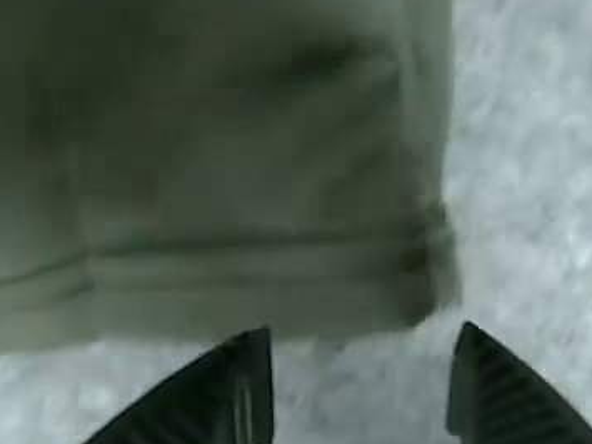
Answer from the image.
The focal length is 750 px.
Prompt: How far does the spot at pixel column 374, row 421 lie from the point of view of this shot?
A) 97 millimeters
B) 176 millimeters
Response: B) 176 millimeters

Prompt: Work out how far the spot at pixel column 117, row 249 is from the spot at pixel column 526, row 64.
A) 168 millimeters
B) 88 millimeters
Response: B) 88 millimeters

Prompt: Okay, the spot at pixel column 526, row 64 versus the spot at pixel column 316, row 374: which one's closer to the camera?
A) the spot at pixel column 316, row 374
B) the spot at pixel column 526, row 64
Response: B) the spot at pixel column 526, row 64

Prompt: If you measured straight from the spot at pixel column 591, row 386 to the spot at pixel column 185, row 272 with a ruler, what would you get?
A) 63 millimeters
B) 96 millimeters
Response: B) 96 millimeters

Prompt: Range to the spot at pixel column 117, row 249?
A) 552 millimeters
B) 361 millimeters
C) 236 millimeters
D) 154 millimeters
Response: D) 154 millimeters

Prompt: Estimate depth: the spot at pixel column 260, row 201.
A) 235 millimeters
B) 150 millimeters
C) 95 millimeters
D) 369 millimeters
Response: B) 150 millimeters

